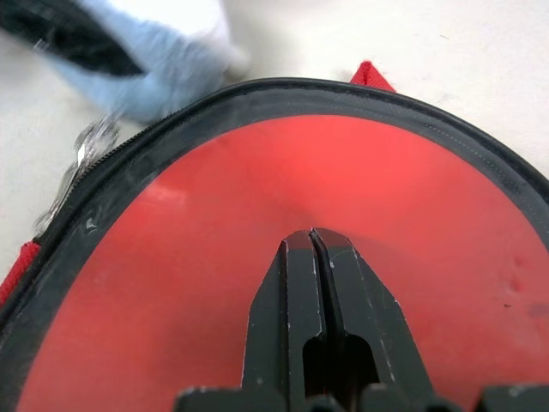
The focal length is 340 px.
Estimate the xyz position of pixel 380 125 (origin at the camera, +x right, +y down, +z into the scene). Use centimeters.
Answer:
(4.2, -3.1, 12.9)

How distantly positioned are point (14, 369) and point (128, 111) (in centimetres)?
9.8

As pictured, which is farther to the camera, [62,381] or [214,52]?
[214,52]

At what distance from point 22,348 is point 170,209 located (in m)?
0.056

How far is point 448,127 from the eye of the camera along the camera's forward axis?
0.428 ft

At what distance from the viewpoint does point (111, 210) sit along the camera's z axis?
0.372 ft

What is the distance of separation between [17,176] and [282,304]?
13.8cm

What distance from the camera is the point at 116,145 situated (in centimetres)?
13.5

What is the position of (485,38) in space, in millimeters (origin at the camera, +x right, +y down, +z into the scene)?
(104, -81, 161)

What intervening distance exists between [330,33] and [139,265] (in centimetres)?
14.2

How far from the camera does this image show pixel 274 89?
0.135m

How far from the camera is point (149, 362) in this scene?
0.091 metres

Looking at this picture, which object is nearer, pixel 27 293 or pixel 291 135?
pixel 27 293

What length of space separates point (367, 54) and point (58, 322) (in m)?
0.166

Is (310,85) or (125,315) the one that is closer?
(125,315)

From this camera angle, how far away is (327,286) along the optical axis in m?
0.071

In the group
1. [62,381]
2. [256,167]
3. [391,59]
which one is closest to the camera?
[62,381]

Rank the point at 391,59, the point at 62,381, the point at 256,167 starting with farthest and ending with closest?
the point at 391,59 > the point at 256,167 > the point at 62,381

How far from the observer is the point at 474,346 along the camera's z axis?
0.095 meters

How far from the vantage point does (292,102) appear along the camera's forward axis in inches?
5.24

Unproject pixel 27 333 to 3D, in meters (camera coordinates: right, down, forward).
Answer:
(-0.069, 0.036, 0.095)

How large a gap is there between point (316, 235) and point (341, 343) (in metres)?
0.037

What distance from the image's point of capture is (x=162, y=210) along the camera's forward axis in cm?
11.4
